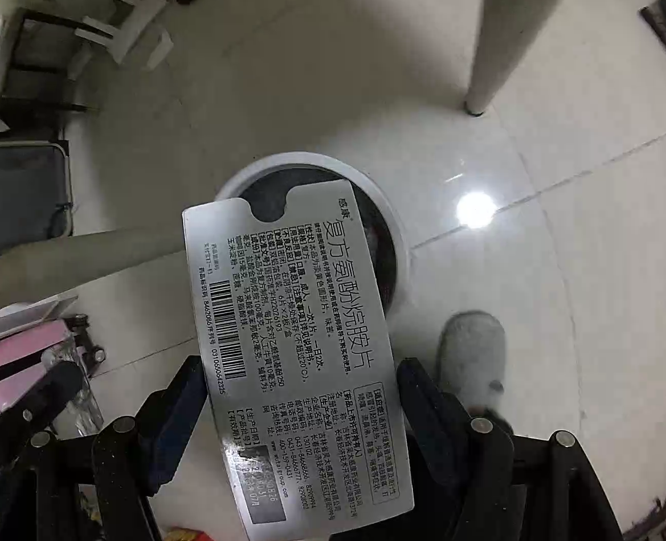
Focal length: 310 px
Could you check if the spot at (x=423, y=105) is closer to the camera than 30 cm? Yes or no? no
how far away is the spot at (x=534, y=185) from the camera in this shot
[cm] 45.6 cm
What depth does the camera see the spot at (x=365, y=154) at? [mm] 535 mm
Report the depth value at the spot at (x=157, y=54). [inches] 24.7 in
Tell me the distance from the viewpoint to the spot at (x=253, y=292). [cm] 11.3 cm
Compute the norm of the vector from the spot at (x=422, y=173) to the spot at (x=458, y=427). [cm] 50.0 cm
